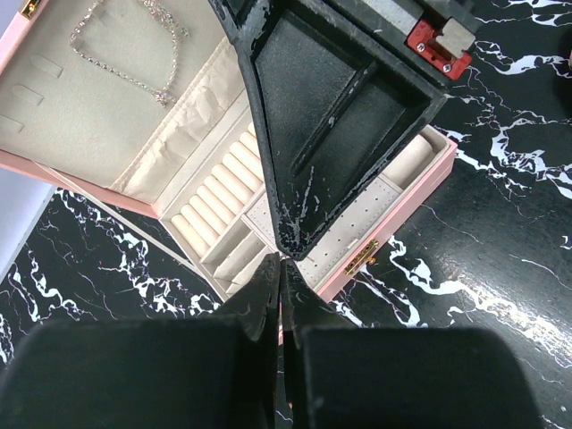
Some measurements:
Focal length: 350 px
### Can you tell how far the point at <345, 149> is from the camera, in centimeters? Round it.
12 centimeters.

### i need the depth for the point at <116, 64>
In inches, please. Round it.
10 inches.

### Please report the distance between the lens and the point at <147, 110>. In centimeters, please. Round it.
30 centimeters.

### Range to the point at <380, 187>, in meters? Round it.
0.28 meters.

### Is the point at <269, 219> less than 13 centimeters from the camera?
No.

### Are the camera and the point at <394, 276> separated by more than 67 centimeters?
No.

